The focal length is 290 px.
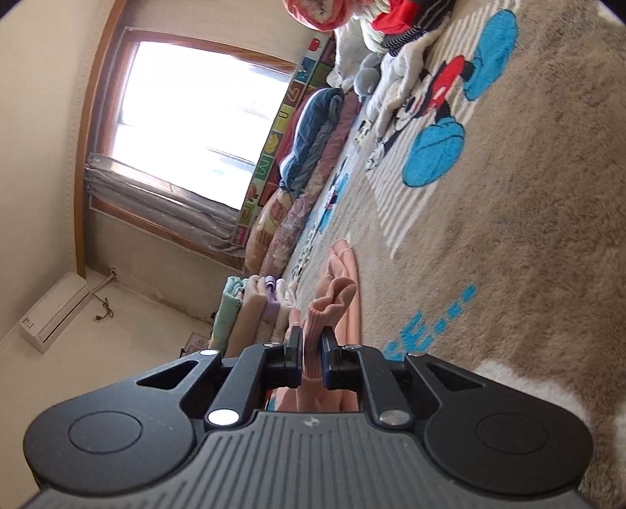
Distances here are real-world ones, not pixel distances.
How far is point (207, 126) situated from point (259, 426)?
2.149 m

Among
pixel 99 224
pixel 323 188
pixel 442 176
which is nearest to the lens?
pixel 442 176

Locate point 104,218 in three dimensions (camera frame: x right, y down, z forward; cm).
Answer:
(-189.6, -42.4, 219.3)

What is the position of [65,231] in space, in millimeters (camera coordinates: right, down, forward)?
(-2218, -300, 1959)

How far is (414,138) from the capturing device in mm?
307

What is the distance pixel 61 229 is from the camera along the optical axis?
6.211ft

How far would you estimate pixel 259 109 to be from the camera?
1.747 meters

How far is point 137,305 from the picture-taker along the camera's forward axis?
8.056ft

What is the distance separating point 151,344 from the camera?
219.1cm

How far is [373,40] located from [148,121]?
71.28 inches

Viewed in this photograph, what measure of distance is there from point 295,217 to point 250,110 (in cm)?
90.4

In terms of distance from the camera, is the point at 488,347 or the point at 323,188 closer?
the point at 488,347

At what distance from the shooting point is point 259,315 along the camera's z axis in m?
0.674

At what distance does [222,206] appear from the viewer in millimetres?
1982

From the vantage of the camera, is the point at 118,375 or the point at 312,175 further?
the point at 118,375

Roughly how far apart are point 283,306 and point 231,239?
4.892ft

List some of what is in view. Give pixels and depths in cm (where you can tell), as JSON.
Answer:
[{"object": "window", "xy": [196, 118]}, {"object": "pink ribbed cuff", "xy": [313, 344], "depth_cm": 12.1}]

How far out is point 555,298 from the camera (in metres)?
0.081
